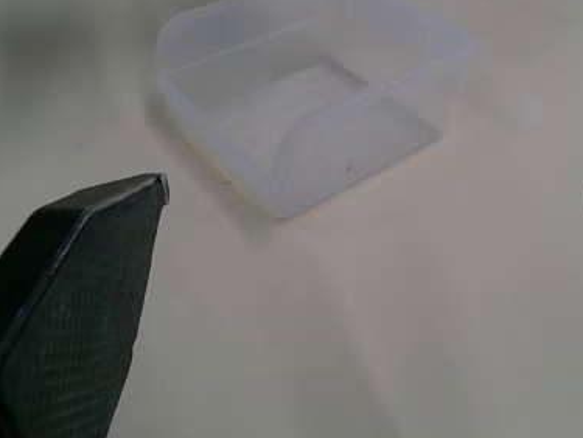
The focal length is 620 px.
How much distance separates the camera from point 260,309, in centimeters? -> 21.1
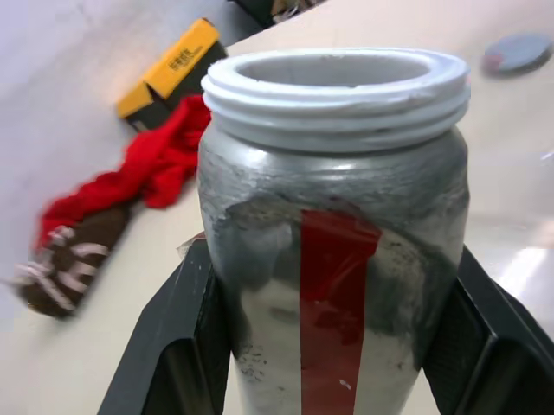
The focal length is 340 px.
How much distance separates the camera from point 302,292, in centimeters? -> 5.9
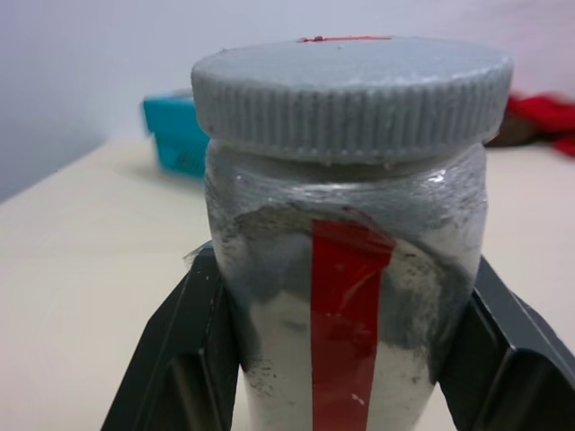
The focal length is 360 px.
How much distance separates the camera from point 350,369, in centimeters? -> 6.5
